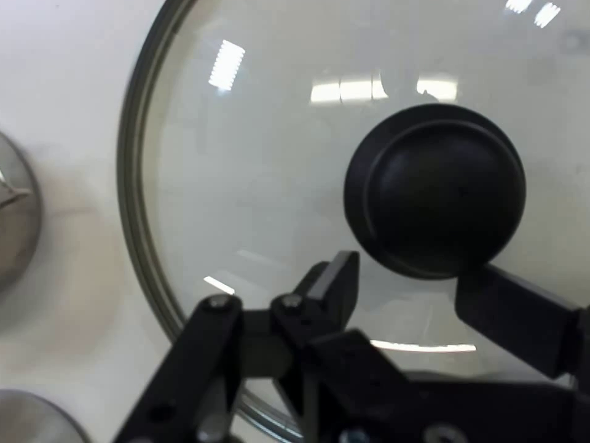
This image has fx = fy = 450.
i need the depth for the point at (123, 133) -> 200 millimeters or so.
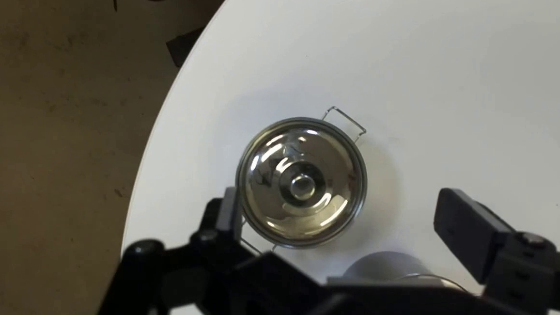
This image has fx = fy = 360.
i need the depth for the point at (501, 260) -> 99 millimeters or so.
